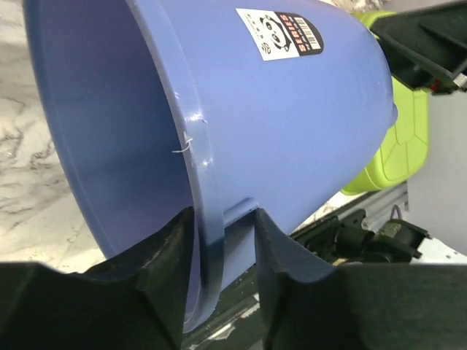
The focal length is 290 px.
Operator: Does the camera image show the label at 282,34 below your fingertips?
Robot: No.
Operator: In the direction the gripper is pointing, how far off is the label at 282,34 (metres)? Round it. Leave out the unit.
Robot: 0.08
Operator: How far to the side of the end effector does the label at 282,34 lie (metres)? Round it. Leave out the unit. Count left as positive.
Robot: -0.03
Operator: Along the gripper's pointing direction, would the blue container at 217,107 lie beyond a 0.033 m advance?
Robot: No.
